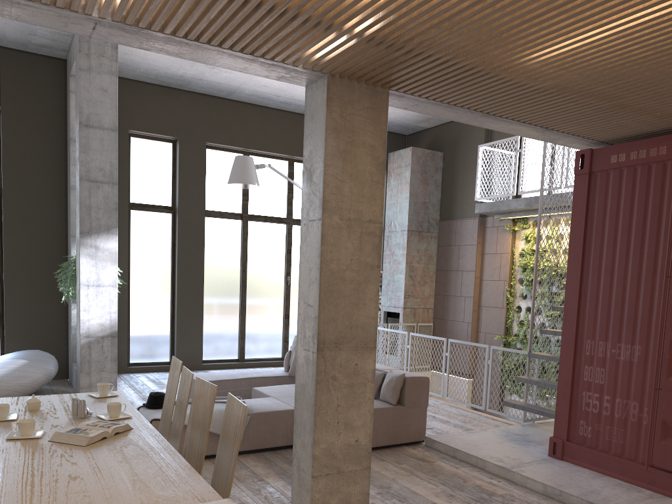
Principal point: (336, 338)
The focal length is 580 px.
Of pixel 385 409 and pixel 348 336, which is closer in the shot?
pixel 348 336

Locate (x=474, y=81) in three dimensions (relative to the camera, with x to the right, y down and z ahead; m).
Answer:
(0.97, -1.79, 4.02)

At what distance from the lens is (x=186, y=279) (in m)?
10.8

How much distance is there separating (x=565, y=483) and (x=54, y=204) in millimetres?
8477

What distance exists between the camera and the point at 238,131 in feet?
35.9

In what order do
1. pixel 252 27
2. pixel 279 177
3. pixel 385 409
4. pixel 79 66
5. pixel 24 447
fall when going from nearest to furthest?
pixel 24 447 < pixel 252 27 < pixel 385 409 < pixel 79 66 < pixel 279 177

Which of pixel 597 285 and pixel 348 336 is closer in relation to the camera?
pixel 348 336

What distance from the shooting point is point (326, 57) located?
3.75 metres

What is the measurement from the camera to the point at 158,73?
31.5ft

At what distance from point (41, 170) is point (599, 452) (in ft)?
29.0

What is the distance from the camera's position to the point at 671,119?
4.69 metres

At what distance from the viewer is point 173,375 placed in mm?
4451

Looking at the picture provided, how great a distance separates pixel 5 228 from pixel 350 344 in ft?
23.6

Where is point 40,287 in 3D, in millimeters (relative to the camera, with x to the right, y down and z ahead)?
(-4758, -820, 9262)

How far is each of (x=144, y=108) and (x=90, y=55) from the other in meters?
2.29

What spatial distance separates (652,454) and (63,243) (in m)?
8.79

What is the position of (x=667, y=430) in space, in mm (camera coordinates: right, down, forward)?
(2848, 787, 4951)

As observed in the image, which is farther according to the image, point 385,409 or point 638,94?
point 385,409

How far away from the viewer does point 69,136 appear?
8797 millimetres

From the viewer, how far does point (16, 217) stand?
900 cm

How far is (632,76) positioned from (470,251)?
24.3 ft

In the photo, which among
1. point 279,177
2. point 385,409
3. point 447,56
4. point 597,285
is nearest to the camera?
point 447,56

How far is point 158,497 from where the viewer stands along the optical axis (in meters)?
2.49
